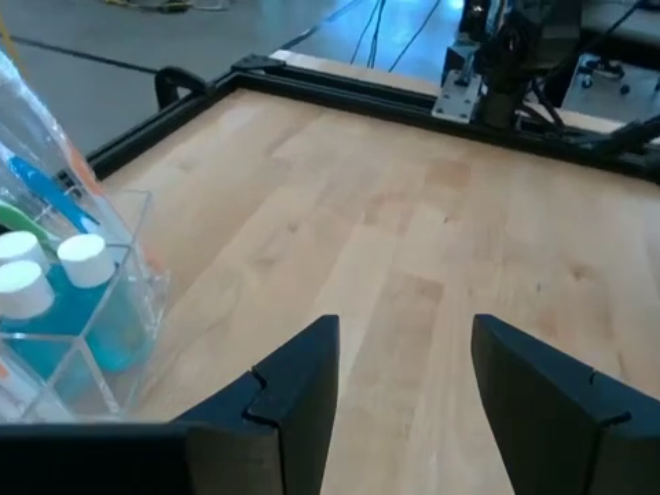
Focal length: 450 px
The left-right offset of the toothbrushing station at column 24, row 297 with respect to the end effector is 0.17m to the left.
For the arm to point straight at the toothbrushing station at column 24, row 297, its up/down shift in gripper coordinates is 0.04m down.
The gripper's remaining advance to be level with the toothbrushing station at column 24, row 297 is 0.09m.
